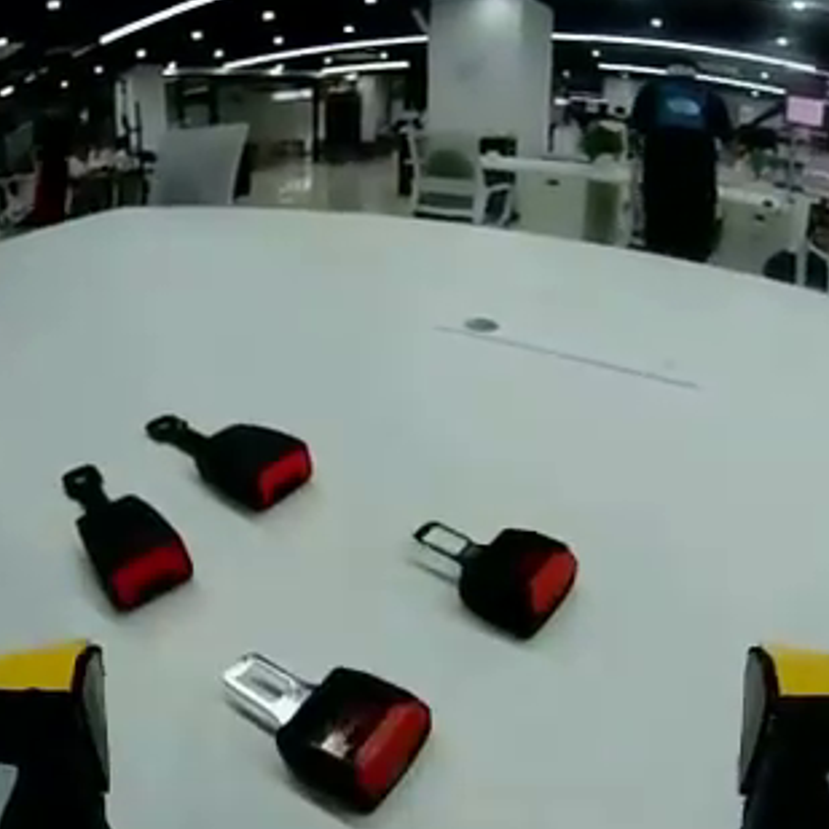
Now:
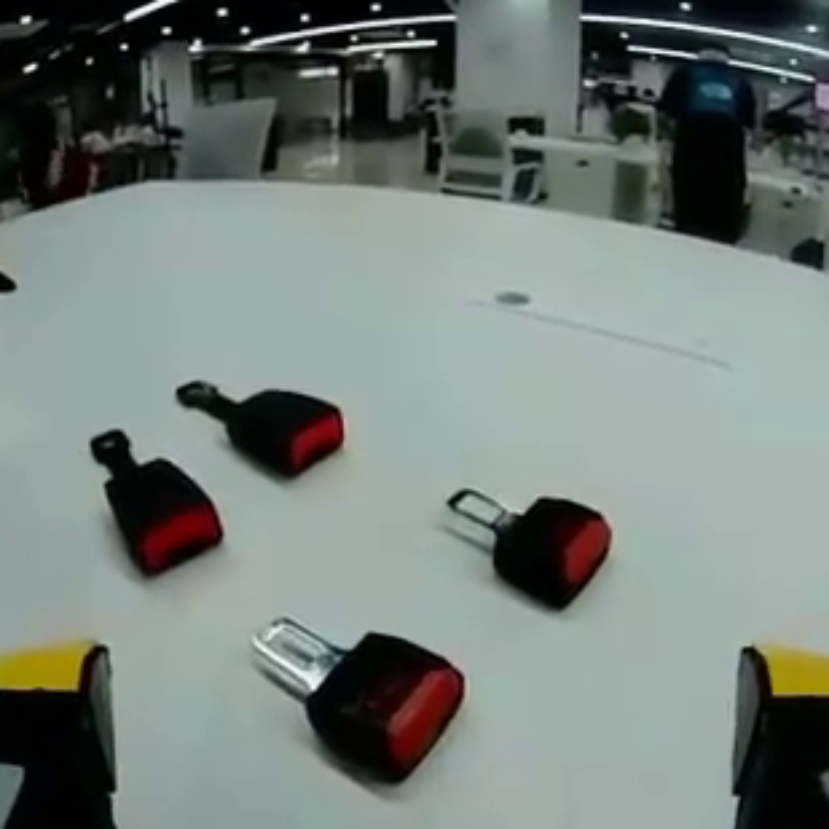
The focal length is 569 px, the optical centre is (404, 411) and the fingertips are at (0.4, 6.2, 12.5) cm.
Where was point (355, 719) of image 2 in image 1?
[323, 752]
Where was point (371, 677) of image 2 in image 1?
[339, 711]
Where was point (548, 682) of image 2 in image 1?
[517, 712]
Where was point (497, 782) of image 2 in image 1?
[468, 809]
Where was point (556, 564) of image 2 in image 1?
[523, 595]
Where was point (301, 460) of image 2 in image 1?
[270, 494]
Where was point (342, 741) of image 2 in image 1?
[311, 774]
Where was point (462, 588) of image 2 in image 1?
[429, 621]
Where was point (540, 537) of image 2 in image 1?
[506, 569]
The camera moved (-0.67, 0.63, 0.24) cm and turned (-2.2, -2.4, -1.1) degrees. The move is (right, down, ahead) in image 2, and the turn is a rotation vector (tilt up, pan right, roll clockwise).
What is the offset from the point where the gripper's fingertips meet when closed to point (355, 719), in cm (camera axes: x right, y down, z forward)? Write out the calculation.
Match in image 1: (323, 752)
Lens distortion: too large to triangulate
Depth by eye ≈ 18.5 cm
Right of the camera ≈ -1.8 cm
Down from the camera ≈ 11.2 cm
From the fingertips = (right, down, depth) - fingertips = (-1.8, 11.2, 18.5) - (0.4, 6.2, 12.5) = (-2.2, 5.0, 6.0) cm
Between the fingers? no
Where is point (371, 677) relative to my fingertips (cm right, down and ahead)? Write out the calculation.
Match in image 1: (339, 711)
Lens distortion: too large to triangulate
Depth by eye ≈ 19.8 cm
Right of the camera ≈ -1.2 cm
Down from the camera ≈ 10.0 cm
From the fingertips = (right, down, depth) - fingertips = (-1.2, 10.0, 19.8) - (0.4, 6.2, 12.5) = (-1.6, 3.8, 7.3) cm
Between the fingers? no
